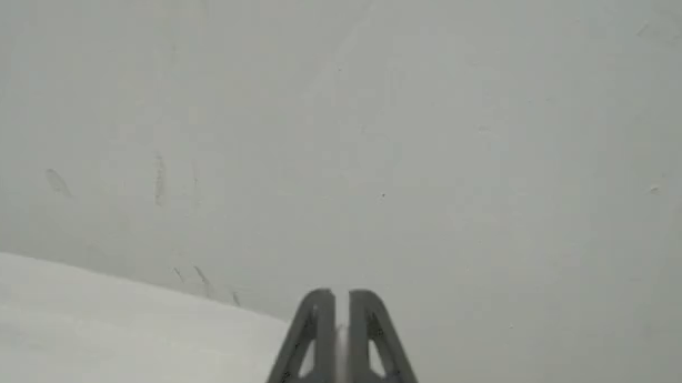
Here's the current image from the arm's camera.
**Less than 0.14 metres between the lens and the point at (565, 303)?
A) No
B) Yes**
A

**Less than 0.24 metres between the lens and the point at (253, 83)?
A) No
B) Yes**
A

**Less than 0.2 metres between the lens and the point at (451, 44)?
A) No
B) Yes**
A

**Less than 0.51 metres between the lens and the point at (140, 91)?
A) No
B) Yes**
B

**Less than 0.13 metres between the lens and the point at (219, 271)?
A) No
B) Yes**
A

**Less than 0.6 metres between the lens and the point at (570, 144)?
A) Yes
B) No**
A

